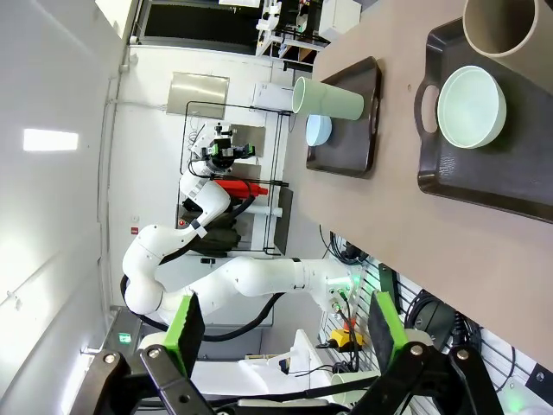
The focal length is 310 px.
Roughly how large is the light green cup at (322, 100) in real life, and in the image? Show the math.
Real span ≈ 17.1 cm
Edge pixels: (293, 93), (362, 110)
Apparent span = √((362 - 293)² + (110 - 93)²) = 71 px
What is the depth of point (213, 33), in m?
3.909
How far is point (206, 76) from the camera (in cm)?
402.6
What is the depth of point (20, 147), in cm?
176.0
